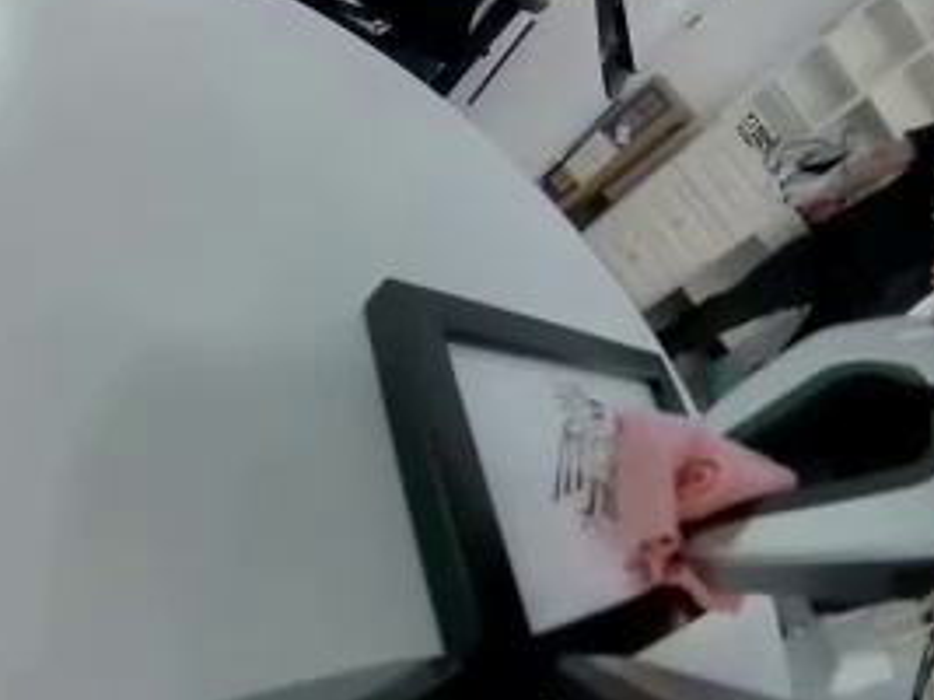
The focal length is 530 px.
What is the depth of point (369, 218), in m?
0.171
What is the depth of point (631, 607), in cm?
14.8
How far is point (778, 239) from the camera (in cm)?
177.3
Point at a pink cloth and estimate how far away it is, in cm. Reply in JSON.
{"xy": [680, 477], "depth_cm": 14.5}
